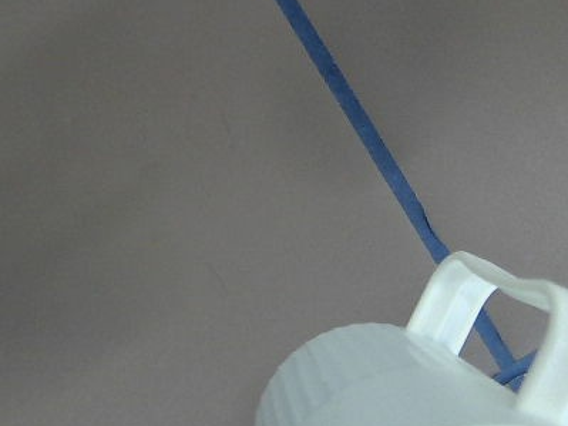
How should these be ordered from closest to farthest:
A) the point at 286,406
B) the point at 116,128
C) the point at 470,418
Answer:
the point at 470,418, the point at 286,406, the point at 116,128

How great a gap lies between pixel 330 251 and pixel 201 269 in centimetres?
7.4

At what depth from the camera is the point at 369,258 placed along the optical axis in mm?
379

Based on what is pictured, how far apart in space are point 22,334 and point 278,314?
146 mm

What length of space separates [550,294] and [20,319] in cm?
29.1

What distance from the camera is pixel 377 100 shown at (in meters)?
0.369

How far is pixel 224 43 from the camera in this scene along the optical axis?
14.08 inches

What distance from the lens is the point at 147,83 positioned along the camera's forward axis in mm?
356

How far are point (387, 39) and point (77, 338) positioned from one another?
0.240 m

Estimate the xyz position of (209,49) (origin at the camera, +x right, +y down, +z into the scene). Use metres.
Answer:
(-0.040, -0.089, 0.357)

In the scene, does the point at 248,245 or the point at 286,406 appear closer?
the point at 286,406

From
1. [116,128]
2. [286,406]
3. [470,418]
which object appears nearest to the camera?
[470,418]

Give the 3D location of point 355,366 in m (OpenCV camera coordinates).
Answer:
(0.018, 0.039, 0.170)

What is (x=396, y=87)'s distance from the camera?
0.369 meters

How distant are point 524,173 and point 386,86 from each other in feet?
0.300

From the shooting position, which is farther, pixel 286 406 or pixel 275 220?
pixel 275 220

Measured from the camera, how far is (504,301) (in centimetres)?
38.9

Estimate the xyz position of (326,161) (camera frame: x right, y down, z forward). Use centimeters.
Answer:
(2.3, -2.8, 37.1)

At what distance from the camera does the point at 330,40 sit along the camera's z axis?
1.191ft

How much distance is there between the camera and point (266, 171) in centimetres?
36.8

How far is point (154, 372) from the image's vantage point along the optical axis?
1.234 feet

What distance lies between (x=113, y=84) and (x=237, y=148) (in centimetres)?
7.6
